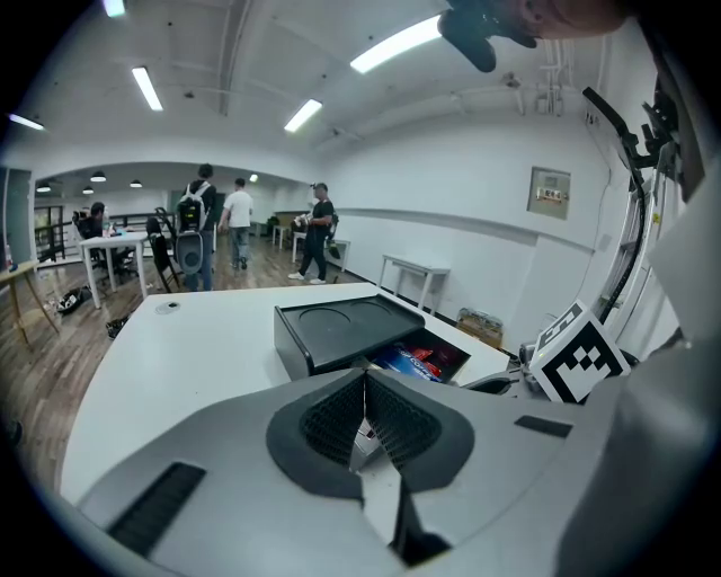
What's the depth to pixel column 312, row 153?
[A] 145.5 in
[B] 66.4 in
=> [A] 145.5 in
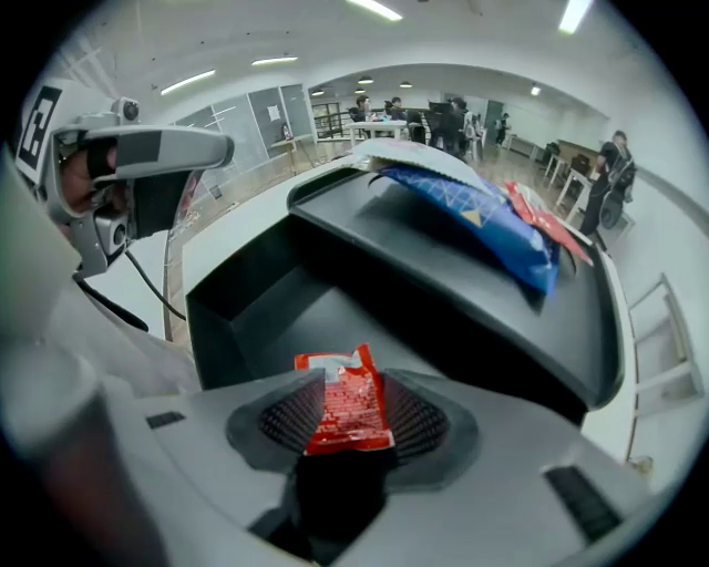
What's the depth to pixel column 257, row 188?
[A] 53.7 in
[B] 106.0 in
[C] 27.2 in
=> [B] 106.0 in
